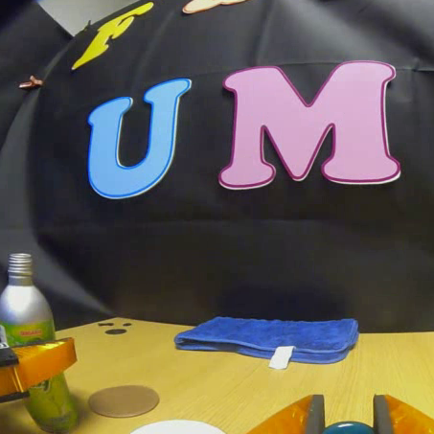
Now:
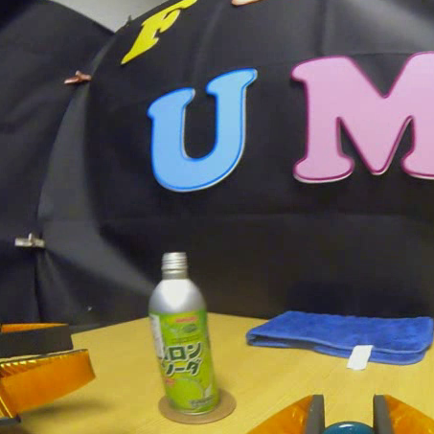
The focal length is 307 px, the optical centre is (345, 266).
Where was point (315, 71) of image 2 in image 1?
[246, 81]
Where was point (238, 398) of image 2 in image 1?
[162, 397]
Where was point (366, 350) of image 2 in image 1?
[288, 350]
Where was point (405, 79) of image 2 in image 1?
[330, 88]
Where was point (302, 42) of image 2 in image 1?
[238, 52]
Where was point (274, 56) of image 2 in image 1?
[211, 65]
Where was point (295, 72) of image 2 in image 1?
[227, 82]
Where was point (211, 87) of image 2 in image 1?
[148, 96]
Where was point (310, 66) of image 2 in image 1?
[242, 76]
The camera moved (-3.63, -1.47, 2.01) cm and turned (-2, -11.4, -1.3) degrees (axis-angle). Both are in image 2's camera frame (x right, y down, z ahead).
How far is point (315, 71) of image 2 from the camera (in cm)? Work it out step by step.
Match in image 1: (246, 81)
Lens distortion: too large to triangulate
Depth ≈ 53.2 cm
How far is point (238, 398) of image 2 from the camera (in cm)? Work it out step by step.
Match in image 1: (162, 397)
Lens distortion: too large to triangulate
Depth ≈ 35.4 cm
